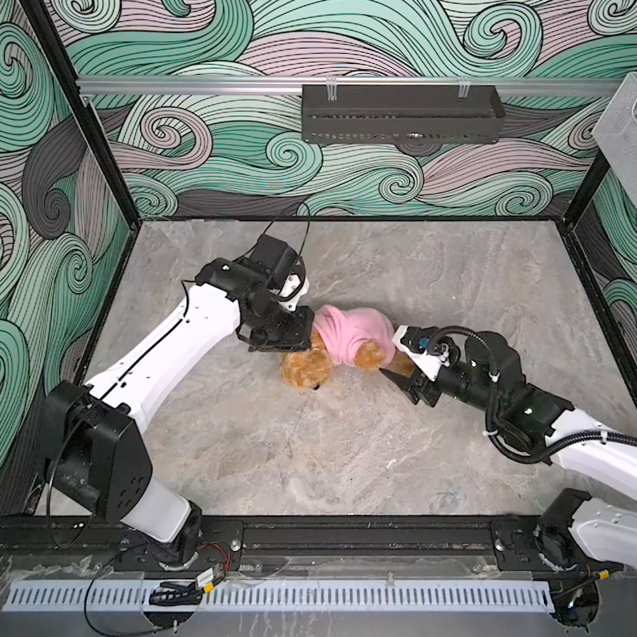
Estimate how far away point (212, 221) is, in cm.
123.8
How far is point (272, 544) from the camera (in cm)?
76.3
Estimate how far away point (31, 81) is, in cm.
86.2
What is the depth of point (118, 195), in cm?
118.1
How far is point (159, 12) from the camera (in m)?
0.875
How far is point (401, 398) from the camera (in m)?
0.917
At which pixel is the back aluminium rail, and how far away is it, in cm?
(83, 85), 96.3 cm
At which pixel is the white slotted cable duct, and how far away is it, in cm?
(533, 595), 70.8 cm
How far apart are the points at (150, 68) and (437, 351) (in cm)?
80.5
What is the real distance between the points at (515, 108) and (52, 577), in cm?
123.4
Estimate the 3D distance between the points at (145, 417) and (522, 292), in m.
0.891
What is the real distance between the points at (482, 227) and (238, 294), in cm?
84.6
